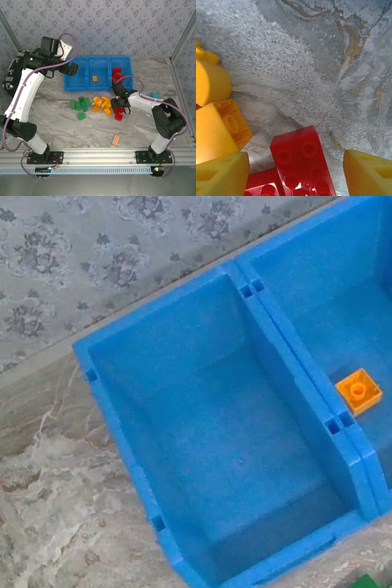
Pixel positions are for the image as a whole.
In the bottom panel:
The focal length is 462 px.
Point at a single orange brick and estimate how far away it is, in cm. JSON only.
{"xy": [359, 390], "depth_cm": 43.6}
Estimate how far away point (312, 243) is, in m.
0.399
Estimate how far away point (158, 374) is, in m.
0.453
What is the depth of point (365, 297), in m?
0.480
